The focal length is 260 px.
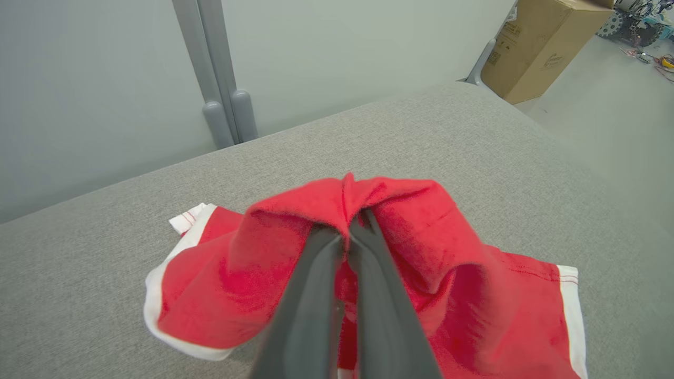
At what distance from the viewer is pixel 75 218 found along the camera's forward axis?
0.652 feet

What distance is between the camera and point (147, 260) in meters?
0.20

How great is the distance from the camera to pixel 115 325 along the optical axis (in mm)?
163

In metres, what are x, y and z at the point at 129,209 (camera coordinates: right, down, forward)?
(-0.181, 0.025, 0.218)

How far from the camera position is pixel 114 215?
21.0 cm

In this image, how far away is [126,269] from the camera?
0.613 feet

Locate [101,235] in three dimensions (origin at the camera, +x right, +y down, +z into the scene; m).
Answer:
(-0.188, 0.044, 0.197)

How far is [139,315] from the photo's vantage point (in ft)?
0.56

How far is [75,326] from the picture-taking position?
156mm

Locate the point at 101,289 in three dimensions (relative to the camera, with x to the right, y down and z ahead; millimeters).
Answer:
(-167, 78, 173)

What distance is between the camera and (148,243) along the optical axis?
0.666 feet

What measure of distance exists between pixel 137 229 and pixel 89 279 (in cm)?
4.7

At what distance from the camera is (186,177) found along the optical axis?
253 mm
